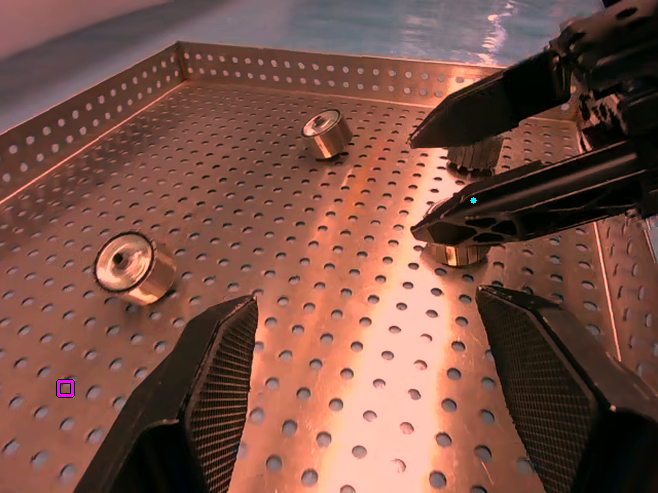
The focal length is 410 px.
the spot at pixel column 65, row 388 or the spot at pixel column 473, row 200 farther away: The spot at pixel column 65, row 388.
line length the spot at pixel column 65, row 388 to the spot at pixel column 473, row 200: 213mm.
